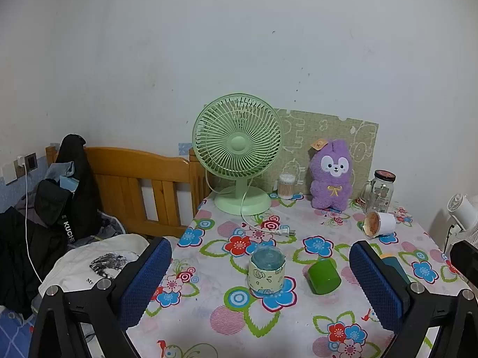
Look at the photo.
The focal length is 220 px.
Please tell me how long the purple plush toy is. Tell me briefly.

20.7 cm.

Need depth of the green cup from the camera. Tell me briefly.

I'd say 33.2 cm.

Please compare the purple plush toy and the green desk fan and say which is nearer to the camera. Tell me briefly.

The green desk fan is closest.

